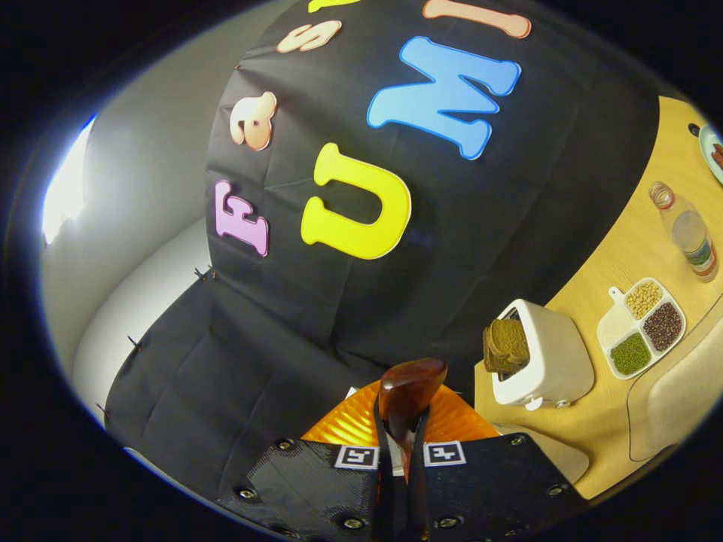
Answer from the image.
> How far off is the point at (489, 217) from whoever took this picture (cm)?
50.4 cm
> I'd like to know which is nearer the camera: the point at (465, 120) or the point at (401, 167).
The point at (465, 120)
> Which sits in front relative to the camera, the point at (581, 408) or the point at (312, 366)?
The point at (581, 408)
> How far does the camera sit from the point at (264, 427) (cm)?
79.1 cm
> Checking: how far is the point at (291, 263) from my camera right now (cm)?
81.7 cm
